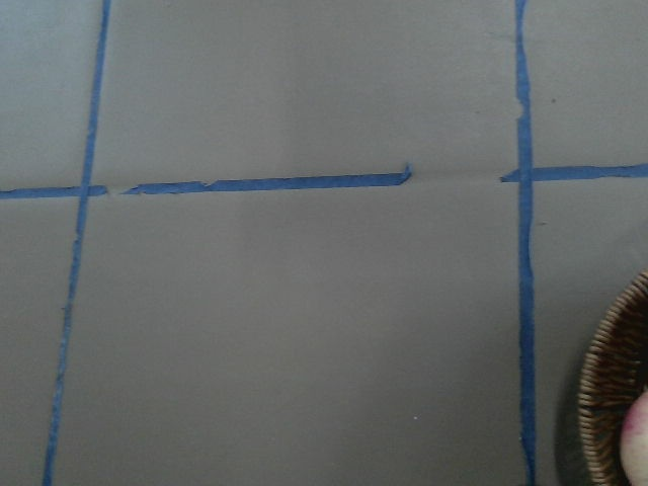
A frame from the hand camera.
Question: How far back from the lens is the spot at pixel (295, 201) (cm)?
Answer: I'd estimate 39.6 cm.

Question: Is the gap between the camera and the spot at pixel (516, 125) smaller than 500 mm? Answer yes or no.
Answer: yes

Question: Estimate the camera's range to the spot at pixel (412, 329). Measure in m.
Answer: It's 0.356 m away.

